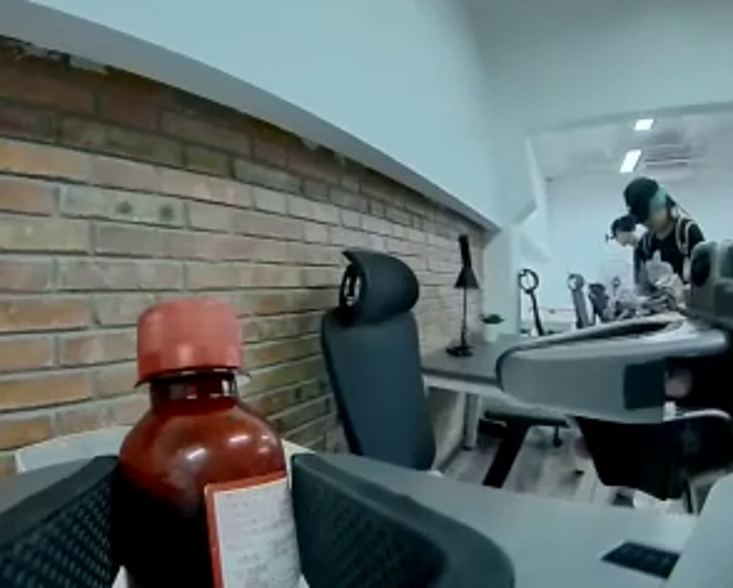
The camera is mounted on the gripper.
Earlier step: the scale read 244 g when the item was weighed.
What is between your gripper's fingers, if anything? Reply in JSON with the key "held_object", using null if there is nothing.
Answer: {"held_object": "brown bottle with a red cap"}
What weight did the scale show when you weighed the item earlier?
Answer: The scale showed 244 g.
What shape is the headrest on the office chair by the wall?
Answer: The headrest is wide and curved, with rounded edges.
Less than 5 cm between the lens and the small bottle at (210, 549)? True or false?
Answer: false
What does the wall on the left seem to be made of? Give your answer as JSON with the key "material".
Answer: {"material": "brick"}
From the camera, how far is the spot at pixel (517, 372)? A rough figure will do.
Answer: 19 cm
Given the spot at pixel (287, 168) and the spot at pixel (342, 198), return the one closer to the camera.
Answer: the spot at pixel (287, 168)
